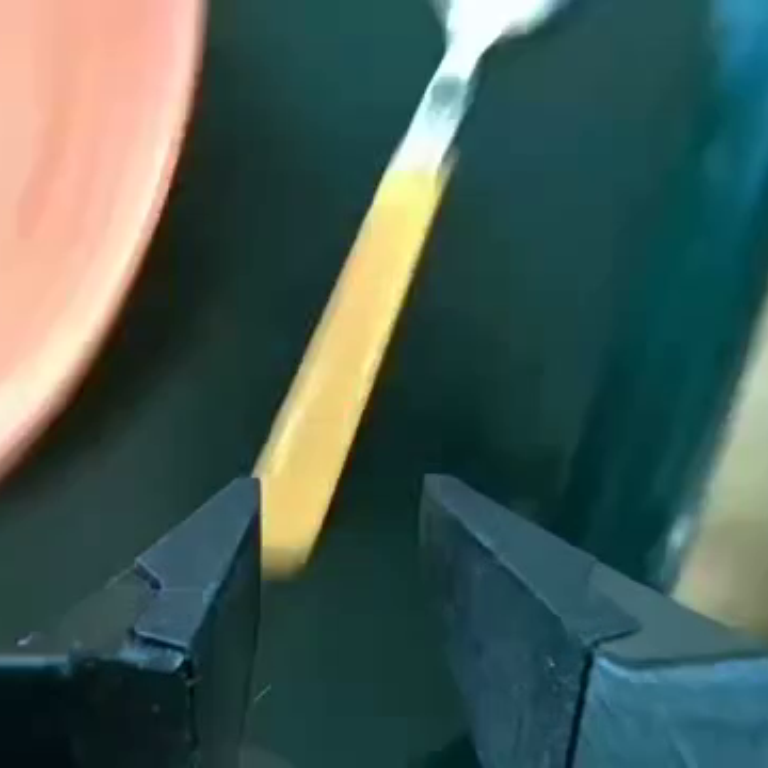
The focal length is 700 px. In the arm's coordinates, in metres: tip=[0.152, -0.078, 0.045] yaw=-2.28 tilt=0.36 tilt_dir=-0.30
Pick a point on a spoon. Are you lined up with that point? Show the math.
Spoon: pixel (310, 438)
Spot straight below the gripper: (363, 457)
Gap right in the image ≈ -0.012 m
Gap up in the image ≈ 0.005 m
Image right, in the arm's axes = (cos(yaw), sin(yaw)) = (cos(-2.28), sin(-2.28)) = (-0.651, -0.759)
Image up, in the arm's axes = (-sin(yaw), cos(yaw)) = (0.759, -0.651)
Move = gap right · image right + gap up · image up = -0.012 · (-0.651, -0.759) + 0.005 · (0.759, -0.651) = (0.012, 0.006) m
New position = tip + move = (0.152, -0.078) + (0.012, 0.006) = (0.164, -0.072) m
Distance to move = √(0.012² + 0.006²) = 0.013 m
Lined up (within 0.02 m)? 0.013 < 0.02, so yes
